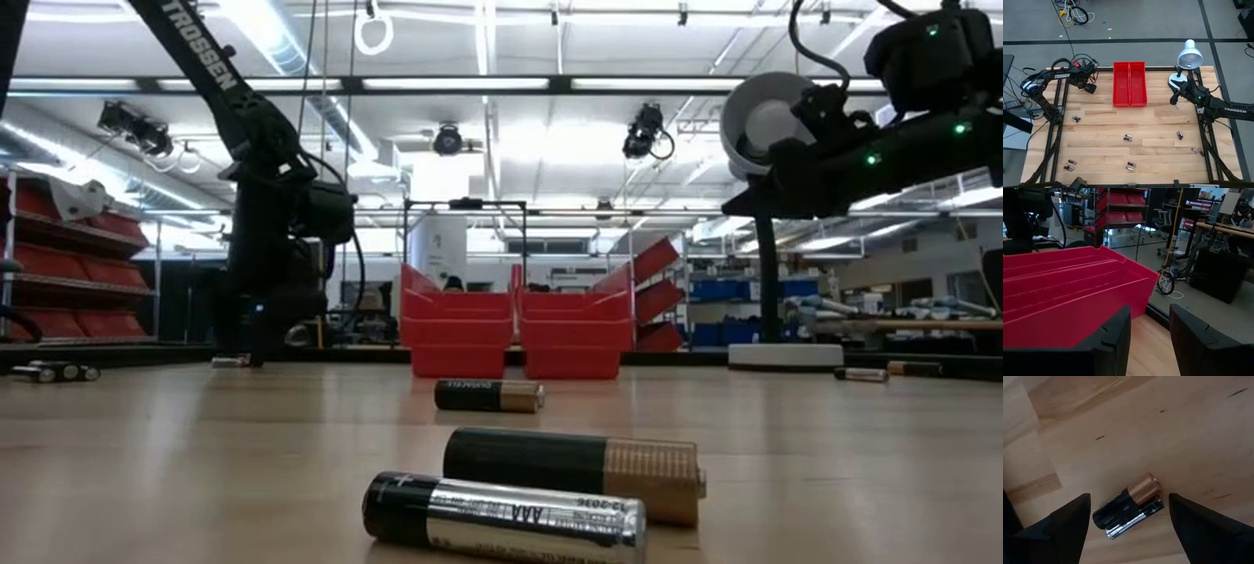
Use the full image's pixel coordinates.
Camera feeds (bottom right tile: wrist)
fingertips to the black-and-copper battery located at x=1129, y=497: 7 mm.
